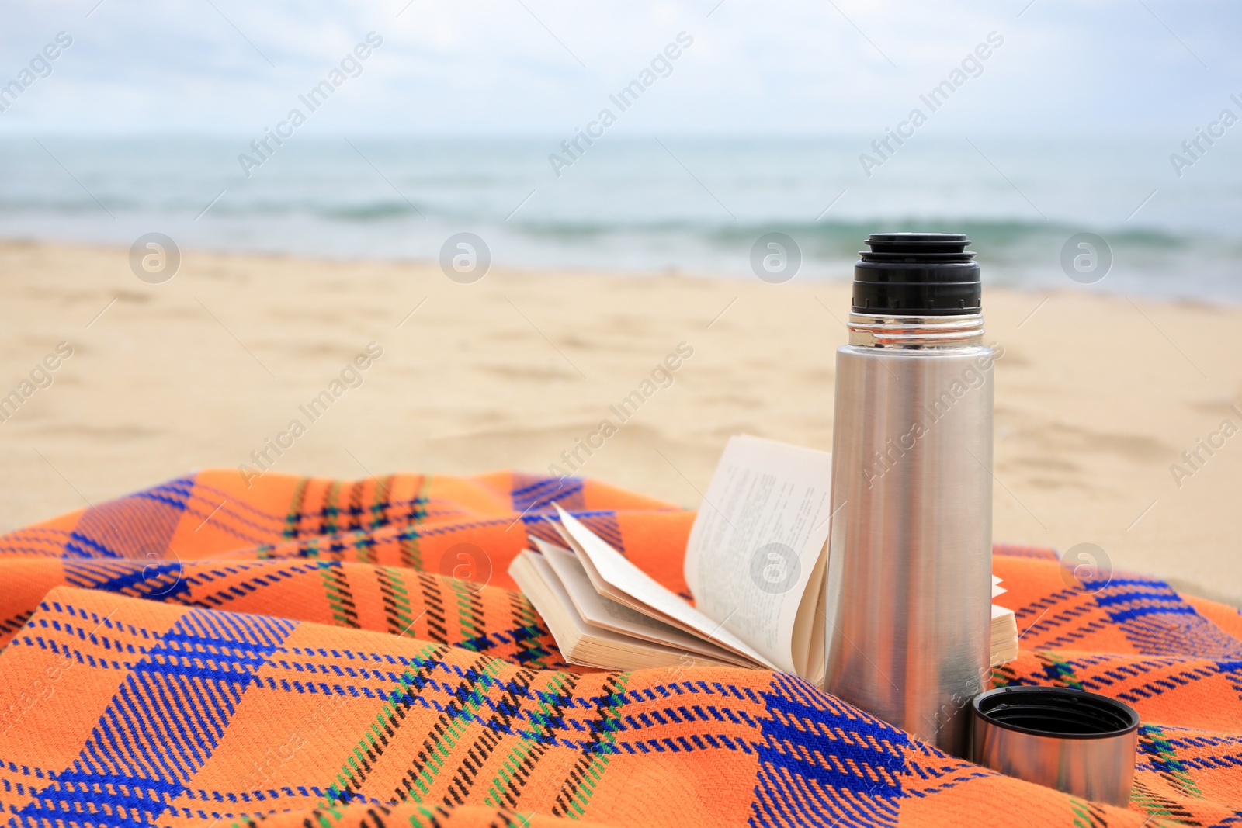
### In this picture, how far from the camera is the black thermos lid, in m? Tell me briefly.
Maybe 0.577 meters.

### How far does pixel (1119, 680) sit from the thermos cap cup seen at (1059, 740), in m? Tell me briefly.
Straight line: 0.170 meters.

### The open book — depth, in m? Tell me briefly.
0.743 meters.

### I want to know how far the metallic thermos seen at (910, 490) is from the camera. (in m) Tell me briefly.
Depth: 0.586 meters.

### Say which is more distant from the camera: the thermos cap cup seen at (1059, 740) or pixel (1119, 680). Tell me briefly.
Pixel (1119, 680) sits farther back.

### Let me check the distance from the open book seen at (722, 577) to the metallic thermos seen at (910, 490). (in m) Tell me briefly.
Roughly 0.181 meters in a straight line.

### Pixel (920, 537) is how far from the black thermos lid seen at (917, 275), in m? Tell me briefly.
It's about 0.111 meters.

